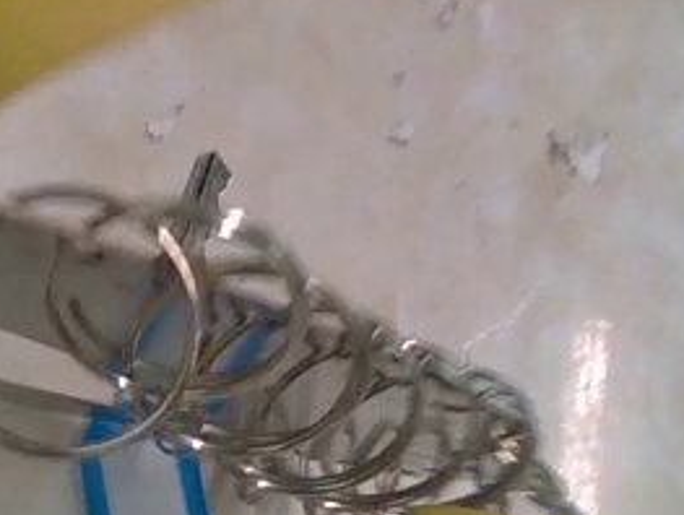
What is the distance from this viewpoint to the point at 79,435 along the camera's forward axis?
0.192 meters

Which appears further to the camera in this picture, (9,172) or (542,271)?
(542,271)

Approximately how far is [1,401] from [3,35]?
0.451 feet

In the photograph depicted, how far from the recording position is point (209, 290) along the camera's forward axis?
0.120 meters

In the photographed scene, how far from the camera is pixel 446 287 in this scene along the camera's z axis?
0.739ft

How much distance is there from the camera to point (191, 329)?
11.5 centimetres

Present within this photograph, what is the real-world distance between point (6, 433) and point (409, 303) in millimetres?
87

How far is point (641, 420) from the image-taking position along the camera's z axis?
8.81 inches

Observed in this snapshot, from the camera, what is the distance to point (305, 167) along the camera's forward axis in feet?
0.752

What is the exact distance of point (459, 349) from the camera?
220 mm

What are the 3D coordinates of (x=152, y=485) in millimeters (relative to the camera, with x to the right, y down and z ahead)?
(-36, 43, 192)

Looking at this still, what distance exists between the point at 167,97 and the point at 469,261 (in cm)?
7.5

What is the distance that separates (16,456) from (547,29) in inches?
6.44

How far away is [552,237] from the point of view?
0.778 ft

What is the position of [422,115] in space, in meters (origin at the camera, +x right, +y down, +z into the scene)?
(0.018, -0.033, 0.243)

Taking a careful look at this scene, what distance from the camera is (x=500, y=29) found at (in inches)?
10.22

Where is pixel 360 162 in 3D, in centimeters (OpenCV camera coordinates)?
(0.4, -2.1, 23.3)
